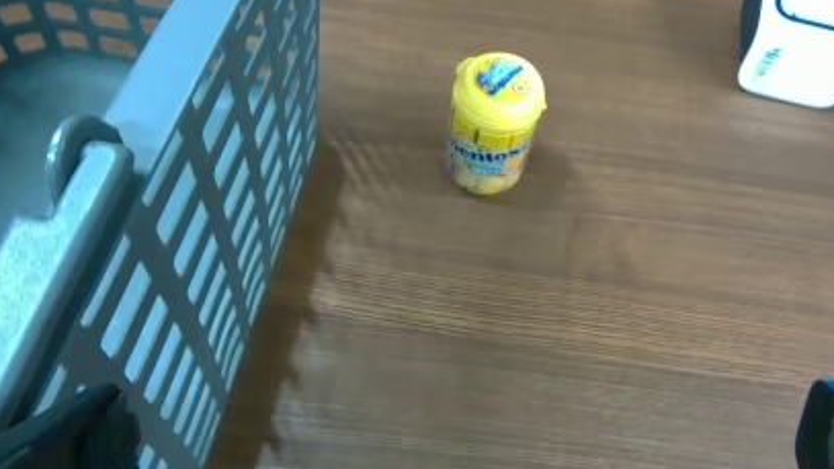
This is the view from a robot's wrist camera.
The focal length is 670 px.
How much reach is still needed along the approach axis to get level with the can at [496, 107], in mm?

Approx. 307mm.

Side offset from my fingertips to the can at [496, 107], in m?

Probably 0.017m right.

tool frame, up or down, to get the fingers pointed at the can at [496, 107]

Shift down.

